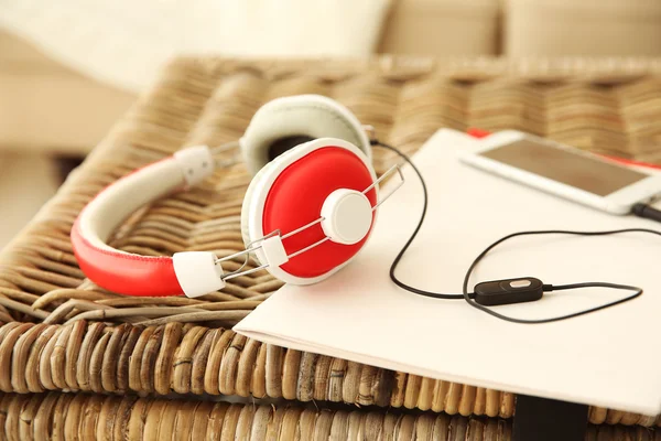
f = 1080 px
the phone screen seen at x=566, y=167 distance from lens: 686 mm
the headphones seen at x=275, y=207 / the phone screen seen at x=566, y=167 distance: 226 mm
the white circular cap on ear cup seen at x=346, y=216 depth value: 556 mm
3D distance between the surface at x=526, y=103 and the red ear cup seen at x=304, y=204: 325 mm
